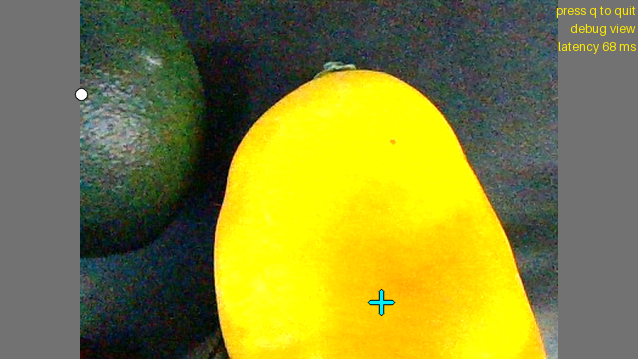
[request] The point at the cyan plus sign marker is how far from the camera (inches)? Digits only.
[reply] 3.0
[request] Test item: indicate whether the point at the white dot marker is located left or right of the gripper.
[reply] left
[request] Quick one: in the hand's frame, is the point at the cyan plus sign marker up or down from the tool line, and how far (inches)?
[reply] up 0.9
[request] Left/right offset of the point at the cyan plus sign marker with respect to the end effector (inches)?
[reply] left 0.3
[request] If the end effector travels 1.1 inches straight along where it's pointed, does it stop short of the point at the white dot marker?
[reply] no
